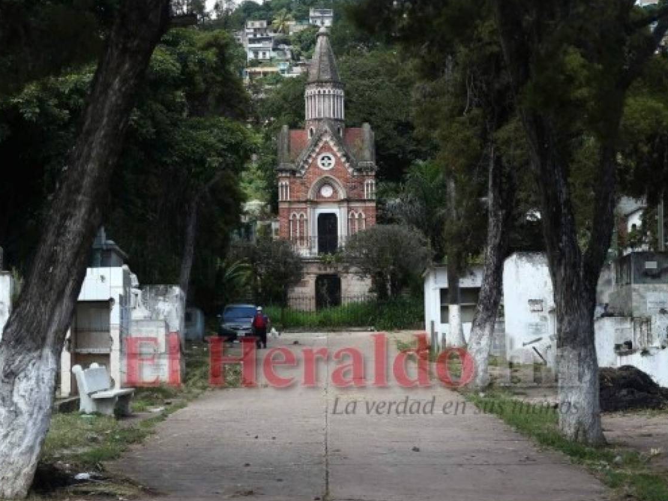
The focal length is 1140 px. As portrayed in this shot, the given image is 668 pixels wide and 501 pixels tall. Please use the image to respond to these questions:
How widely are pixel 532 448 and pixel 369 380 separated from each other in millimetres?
11071

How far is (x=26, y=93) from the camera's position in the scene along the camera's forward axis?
24.6 metres

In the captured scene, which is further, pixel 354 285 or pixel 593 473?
pixel 354 285

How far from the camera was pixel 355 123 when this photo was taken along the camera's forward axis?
79922 mm

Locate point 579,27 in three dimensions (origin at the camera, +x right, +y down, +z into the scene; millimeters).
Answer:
(2496, -2270, 11567)

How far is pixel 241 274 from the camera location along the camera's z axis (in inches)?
2044

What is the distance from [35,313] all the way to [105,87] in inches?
78.9

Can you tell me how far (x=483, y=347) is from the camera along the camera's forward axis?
2233 cm

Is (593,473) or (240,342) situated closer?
(593,473)

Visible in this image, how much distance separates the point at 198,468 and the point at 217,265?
3480 centimetres

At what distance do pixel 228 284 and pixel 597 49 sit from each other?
1483 inches

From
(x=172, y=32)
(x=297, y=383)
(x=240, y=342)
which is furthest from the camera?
(x=240, y=342)

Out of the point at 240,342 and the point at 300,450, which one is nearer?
the point at 300,450

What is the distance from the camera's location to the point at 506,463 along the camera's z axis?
12077mm

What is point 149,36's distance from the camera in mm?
9771

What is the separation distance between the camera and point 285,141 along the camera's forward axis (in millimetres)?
70830

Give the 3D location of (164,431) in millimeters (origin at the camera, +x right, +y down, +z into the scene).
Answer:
(-2282, 2444, 15311)

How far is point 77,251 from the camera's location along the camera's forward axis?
31.4ft

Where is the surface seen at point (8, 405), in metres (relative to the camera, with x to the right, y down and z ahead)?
(-2.68, 1.28, 9.31)

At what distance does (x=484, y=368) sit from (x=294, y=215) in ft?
157

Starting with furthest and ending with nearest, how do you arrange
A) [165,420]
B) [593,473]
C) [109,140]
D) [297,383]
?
1. [297,383]
2. [165,420]
3. [593,473]
4. [109,140]

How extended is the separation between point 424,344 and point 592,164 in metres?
18.1

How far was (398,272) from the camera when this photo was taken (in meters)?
56.1
